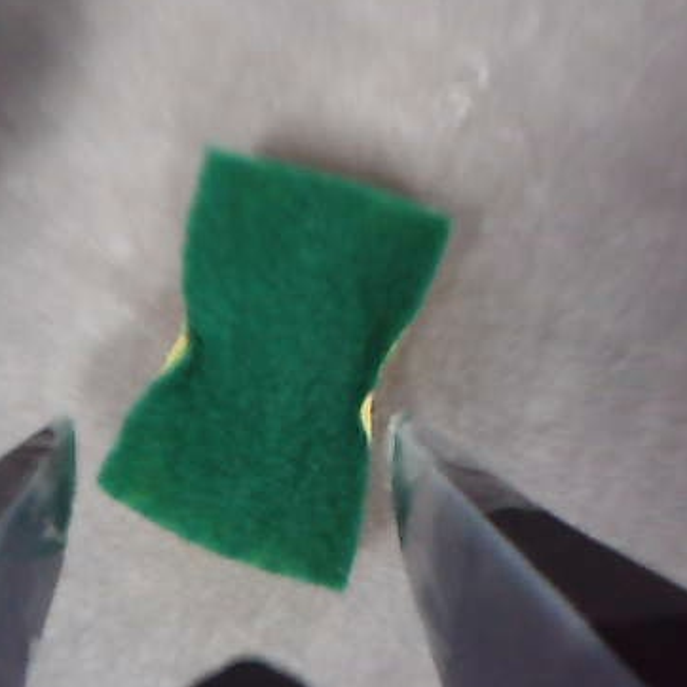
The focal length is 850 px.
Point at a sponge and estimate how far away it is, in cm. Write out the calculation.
Location: (310, 264)
Edges: (216, 550), (334, 177)
Apparent size = √((334 − 216)² + (550 − 177)²) = 391 px
True size ≈ 10.0 cm
Depth = focal length × true size ÷ apparent size = 850 × 10.0 ÷ 391 = 21.7 cm
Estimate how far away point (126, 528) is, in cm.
25.1
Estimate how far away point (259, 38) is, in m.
0.270
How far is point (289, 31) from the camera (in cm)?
26.9
